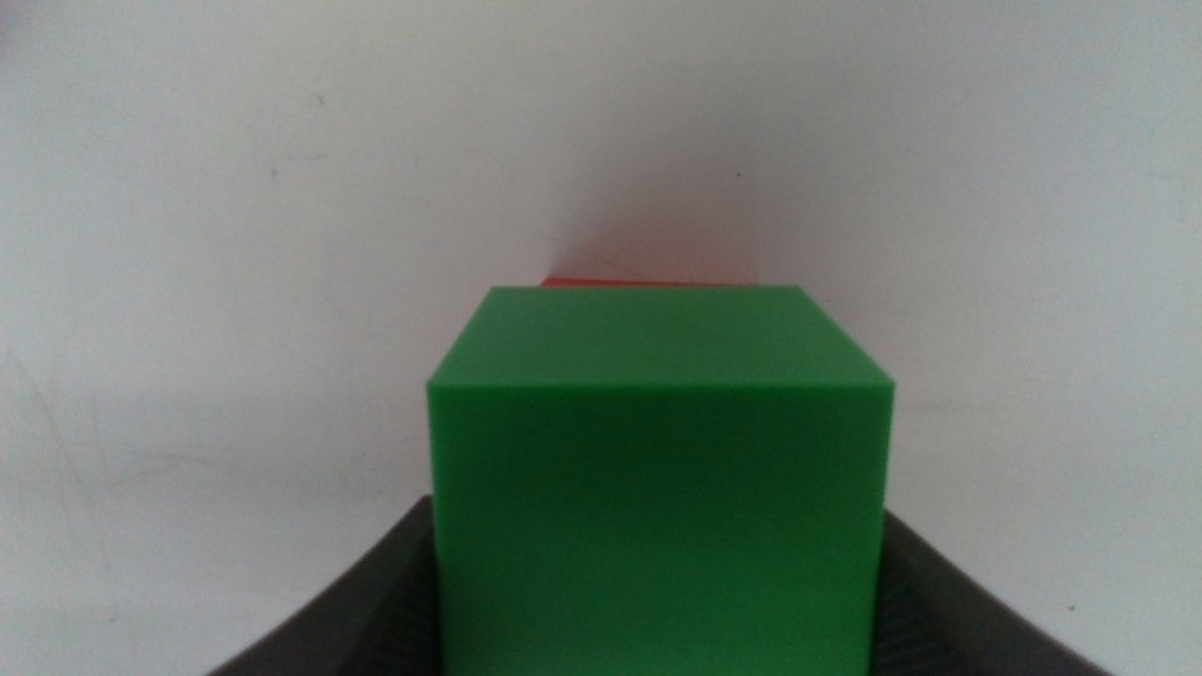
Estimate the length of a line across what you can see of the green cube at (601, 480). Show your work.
Actual size ≈ 5.3 cm
Endpoints: (432, 480), (885, 480)
Apparent size = 885 − 432 = 453 px
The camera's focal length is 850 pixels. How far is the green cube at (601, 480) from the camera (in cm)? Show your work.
Distance = focal length × actual size ÷ apparent size = 850 × 5.3 ÷ 453 = 9.9 cm
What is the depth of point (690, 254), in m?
0.191
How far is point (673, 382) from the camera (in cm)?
9.9
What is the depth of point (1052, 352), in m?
0.190
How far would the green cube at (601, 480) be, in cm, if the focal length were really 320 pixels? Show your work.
Distance = focal length × actual size ÷ apparent size = 320 × 5.3 ÷ 453 = 3.7 cm
